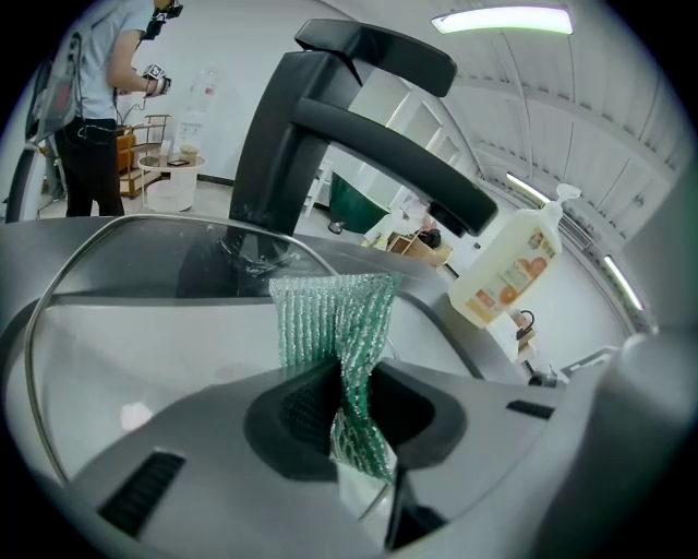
(1) Depth to pixel (243, 177), please. Roughly is fine.
Solution: Along the camera's viewing axis, pixel (243, 177) is 9 cm out.
(2) What depth does the camera see pixel (456, 294) at? Roughly is fine.
Solution: The camera is separated from pixel (456, 294) by 27 cm.
(3) Between the folded scourer at (334, 318) and pixel (243, 177), how far is it? Roughly is fine.
Solution: Pixel (243, 177) and the folded scourer at (334, 318) are 11 cm apart.
